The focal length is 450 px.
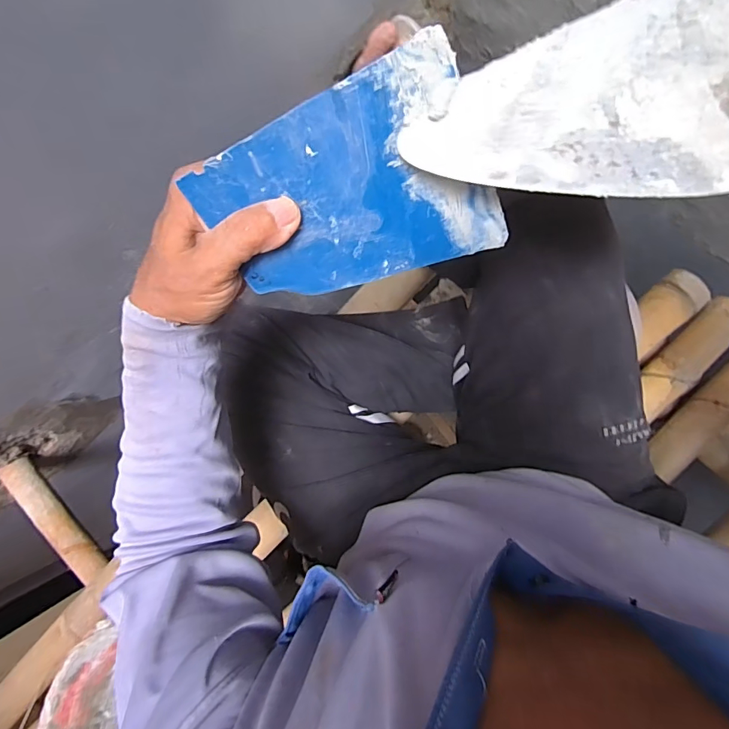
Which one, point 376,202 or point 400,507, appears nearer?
point 376,202

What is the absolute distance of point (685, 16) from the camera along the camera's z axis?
198 mm

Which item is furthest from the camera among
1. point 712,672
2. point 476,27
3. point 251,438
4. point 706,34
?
point 476,27

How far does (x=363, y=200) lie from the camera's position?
24.1cm

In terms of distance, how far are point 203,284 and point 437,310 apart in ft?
1.418

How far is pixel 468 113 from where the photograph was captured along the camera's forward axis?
0.215 meters

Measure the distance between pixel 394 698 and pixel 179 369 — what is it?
0.719ft

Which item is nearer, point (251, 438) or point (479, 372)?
point (479, 372)

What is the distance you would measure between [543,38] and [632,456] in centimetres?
36.4

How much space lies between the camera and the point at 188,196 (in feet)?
0.760

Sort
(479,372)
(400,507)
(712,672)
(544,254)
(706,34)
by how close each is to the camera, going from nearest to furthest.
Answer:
(712,672) < (706,34) < (544,254) < (400,507) < (479,372)

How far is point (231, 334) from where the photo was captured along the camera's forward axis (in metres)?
0.498

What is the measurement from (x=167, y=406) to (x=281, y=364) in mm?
216

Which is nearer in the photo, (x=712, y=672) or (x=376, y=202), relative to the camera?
(x=712, y=672)

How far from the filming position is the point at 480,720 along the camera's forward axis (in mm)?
183

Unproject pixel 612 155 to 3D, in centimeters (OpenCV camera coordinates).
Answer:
(11.5, -9.7, 20.8)

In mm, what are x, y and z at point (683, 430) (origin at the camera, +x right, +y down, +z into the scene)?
(427, 88, 600)

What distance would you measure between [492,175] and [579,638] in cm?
22.7

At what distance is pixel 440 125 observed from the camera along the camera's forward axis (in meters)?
0.218

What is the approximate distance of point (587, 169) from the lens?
209 mm

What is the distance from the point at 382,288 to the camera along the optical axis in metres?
0.630

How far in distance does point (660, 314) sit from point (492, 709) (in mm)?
571

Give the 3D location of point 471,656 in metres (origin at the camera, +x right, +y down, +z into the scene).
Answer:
(0.048, 0.132, 0.203)
